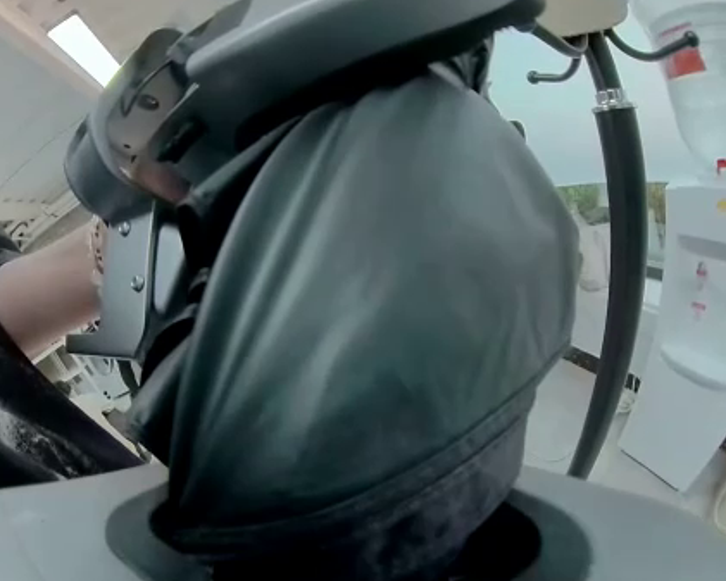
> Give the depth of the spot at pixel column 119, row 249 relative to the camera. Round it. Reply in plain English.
7 cm, roughly.
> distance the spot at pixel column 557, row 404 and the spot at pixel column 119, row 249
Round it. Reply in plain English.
Just about 130 cm.
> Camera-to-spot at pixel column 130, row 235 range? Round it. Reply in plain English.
Around 7 cm.
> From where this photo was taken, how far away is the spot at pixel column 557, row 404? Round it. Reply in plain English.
About 89 cm from the camera.
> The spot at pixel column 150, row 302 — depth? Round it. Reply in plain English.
I'd say 7 cm.
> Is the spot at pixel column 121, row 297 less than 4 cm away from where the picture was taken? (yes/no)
No.
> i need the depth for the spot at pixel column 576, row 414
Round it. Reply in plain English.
Somewhere near 81 cm.
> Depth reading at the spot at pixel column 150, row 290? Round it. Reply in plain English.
7 cm from the camera.
